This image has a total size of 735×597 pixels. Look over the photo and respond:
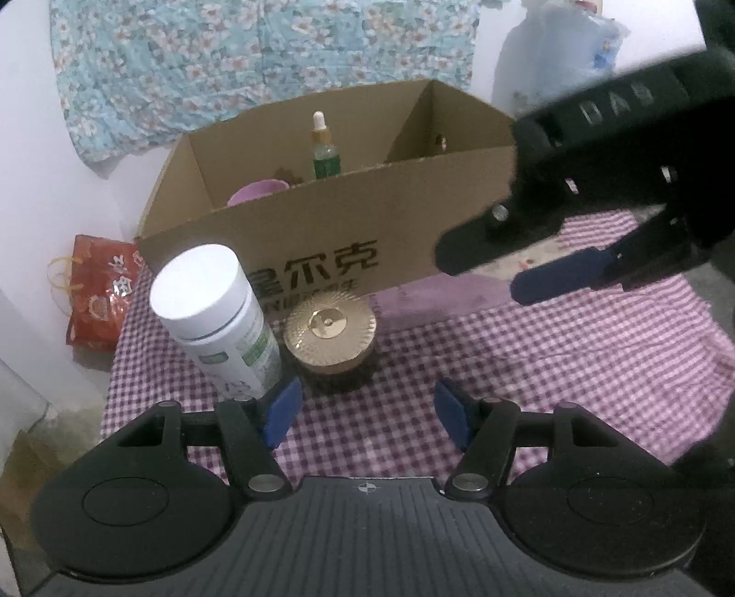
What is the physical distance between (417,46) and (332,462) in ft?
3.491

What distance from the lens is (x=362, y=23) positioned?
729 millimetres

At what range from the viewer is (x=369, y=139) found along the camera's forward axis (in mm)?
402

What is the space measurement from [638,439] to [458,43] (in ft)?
3.587

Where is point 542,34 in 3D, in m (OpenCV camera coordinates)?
(0.562, -0.870, 0.752)

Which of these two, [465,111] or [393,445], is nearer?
[393,445]

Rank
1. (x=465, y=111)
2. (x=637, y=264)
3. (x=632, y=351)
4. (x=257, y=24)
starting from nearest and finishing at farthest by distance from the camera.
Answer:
(x=637, y=264) < (x=632, y=351) < (x=465, y=111) < (x=257, y=24)

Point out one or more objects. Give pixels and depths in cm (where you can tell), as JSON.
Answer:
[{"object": "cardboard box", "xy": [321, 230], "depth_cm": 22.4}, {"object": "red bag", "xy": [101, 290], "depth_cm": 59.3}, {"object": "water dispenser", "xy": [565, 51]}, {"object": "purple checked cloth", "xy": [551, 358], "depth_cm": 23.2}, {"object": "floral cloth", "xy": [229, 60], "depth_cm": 72.1}, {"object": "green dropper bottle", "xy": [325, 152], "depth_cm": 34.7}]

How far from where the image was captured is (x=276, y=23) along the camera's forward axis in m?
0.676

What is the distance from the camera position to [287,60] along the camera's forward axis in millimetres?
767

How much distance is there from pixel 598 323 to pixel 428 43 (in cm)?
96.4

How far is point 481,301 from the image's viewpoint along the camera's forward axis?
273 mm

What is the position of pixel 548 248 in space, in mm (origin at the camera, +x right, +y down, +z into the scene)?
(180, -55, 311)

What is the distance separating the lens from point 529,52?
0.843 meters

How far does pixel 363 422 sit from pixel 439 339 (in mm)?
85

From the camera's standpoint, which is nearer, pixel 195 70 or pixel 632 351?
pixel 632 351

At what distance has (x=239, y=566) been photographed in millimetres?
39

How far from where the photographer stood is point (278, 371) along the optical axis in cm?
22.1
